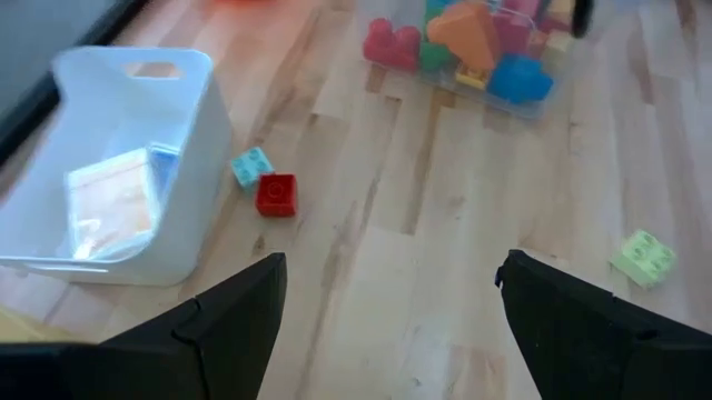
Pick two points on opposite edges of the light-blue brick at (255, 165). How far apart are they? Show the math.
Real size ≈ 3.2 cm
Endpoints: (237, 178), (267, 158)
Size in the image = √((267 − 237)² + (178 − 158)²) = 36 px
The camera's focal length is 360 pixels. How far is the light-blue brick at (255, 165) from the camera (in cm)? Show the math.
Depth = focal length × real size ÷ size in the image = 360 × 3.2 ÷ 36 = 32.0 cm
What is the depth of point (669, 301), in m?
0.286
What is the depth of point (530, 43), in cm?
35.2
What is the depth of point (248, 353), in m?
0.079
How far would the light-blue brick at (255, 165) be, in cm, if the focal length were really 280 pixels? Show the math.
Depth = focal length × real size ÷ size in the image = 280 × 3.2 ÷ 36 = 24.9 cm
